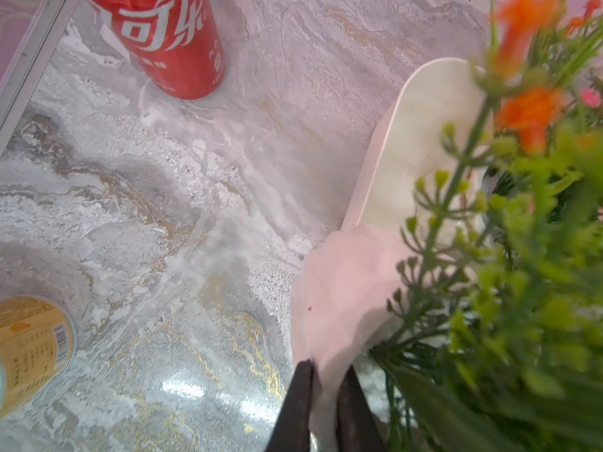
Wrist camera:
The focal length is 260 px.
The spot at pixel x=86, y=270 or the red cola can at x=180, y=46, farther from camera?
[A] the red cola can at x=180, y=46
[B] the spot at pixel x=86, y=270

[B] the spot at pixel x=86, y=270

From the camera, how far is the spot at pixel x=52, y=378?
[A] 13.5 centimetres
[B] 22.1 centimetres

[B] 22.1 centimetres

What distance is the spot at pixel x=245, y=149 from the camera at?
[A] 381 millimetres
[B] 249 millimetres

[B] 249 millimetres

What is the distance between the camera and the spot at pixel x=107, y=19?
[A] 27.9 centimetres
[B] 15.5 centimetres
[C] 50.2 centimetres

[B] 15.5 centimetres

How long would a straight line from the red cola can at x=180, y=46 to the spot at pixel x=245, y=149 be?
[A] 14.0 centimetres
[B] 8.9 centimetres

[B] 8.9 centimetres

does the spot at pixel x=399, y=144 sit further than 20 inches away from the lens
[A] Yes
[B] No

[B] No

